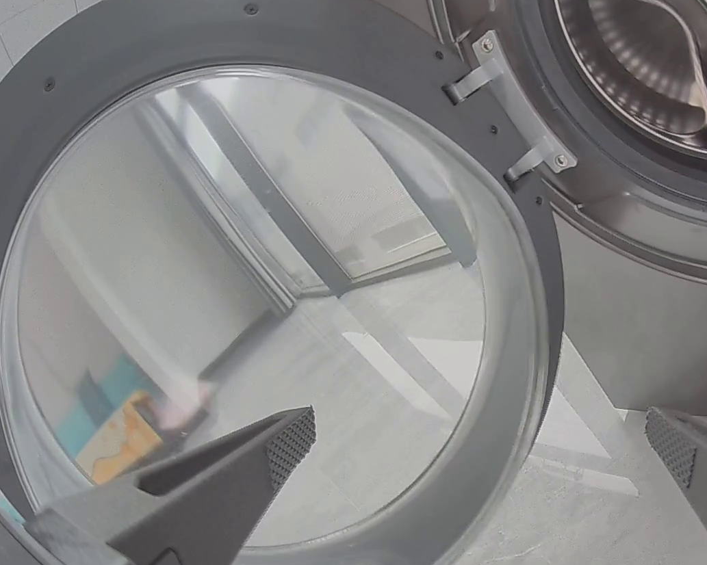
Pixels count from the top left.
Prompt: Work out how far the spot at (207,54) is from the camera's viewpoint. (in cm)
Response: ~17.8 cm

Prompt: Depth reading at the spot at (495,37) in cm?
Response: ~21.3 cm

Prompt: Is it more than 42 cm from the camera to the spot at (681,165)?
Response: no

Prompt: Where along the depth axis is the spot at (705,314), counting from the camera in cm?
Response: ~21.6 cm

